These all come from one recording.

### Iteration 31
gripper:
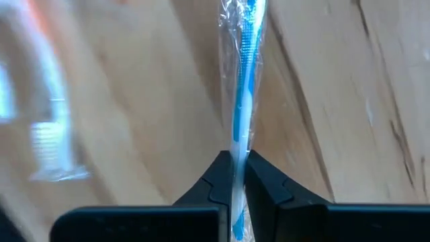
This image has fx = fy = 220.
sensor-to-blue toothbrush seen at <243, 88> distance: 8.6 cm
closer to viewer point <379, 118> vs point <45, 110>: point <379, 118>
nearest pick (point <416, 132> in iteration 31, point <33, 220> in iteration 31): point <416, 132> in iteration 31
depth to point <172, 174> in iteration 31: 12.9 cm

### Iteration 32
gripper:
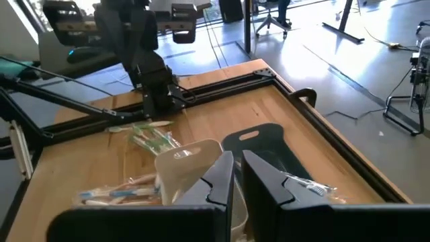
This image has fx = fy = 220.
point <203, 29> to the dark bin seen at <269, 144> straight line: 333.0 cm
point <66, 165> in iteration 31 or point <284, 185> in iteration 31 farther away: point <66, 165> in iteration 31

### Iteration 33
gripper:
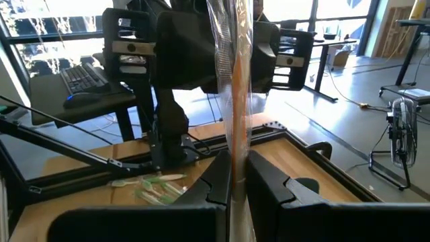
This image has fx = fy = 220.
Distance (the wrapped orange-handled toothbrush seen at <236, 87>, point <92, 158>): 52.2 cm
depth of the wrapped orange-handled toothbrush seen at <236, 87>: 10.7 cm

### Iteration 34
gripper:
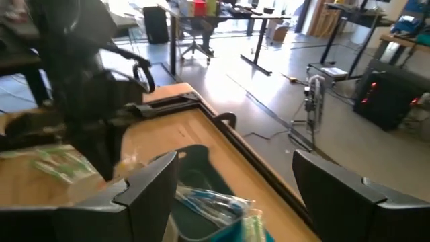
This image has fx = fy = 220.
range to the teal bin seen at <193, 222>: 43.1 cm
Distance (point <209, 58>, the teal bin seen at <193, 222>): 304.2 cm

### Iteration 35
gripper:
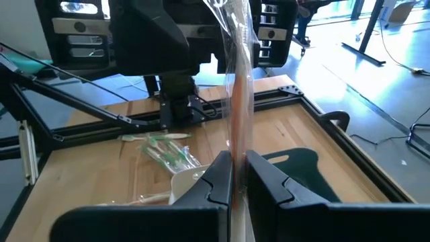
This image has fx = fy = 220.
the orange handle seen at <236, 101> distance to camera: 9.9 cm

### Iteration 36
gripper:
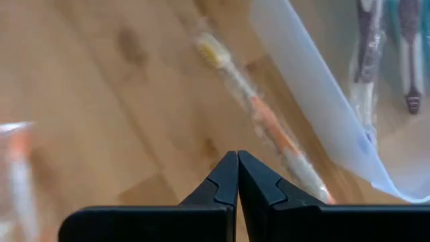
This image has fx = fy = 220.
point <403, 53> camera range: 18.7 cm
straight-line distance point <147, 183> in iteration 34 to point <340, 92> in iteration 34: 335.8 cm
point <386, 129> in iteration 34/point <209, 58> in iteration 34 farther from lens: point <209, 58> in iteration 34
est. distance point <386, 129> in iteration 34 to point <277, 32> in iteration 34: 278.4 cm
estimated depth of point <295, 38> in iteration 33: 20.9 cm
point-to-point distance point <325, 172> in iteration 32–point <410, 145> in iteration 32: 149.3 cm
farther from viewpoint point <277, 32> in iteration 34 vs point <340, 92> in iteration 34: point <277, 32> in iteration 34
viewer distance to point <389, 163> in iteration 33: 179.3 cm
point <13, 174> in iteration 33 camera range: 45.8 cm
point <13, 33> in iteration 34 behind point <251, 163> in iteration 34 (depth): 22.3 cm
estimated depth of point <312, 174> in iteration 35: 43.0 cm
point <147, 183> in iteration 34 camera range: 6.9 cm
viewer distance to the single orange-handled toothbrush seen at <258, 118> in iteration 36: 18.6 cm
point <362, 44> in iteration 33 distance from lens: 468.0 cm
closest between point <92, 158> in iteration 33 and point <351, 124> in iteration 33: point <92, 158> in iteration 33
